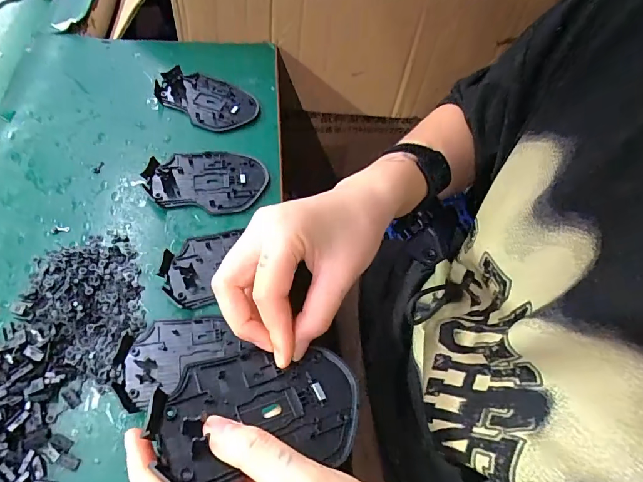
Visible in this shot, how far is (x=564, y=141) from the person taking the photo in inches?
10.22

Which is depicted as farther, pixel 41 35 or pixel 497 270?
pixel 41 35

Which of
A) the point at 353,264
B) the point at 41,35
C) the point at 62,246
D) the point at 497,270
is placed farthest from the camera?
the point at 41,35

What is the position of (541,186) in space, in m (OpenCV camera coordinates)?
(0.137, -0.034, 0.267)

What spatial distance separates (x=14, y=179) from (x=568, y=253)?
1.483ft

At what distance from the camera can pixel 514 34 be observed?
544mm

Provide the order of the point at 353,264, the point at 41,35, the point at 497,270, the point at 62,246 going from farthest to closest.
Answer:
the point at 41,35 > the point at 62,246 > the point at 497,270 > the point at 353,264

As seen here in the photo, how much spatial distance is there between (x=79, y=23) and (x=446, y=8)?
0.456 meters

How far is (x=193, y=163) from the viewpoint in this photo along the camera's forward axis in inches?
15.35

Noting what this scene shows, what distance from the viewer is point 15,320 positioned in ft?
0.932

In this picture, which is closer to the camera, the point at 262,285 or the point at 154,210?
the point at 262,285

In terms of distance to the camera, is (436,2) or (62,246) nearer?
(62,246)

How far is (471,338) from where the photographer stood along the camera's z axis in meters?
0.297

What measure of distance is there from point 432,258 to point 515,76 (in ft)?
0.490

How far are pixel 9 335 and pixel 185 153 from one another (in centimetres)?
22.1

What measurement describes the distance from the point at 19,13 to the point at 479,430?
67.2 cm

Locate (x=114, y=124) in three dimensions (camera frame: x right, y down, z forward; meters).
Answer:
(-0.223, -0.125, 0.406)

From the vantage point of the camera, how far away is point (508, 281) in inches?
11.15

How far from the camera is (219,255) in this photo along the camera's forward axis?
1.129ft

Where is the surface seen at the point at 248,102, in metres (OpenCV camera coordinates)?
(-0.084, -0.157, 0.444)

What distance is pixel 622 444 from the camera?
0.210 metres

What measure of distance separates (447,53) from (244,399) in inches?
20.38

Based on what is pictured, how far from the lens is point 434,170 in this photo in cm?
32.9
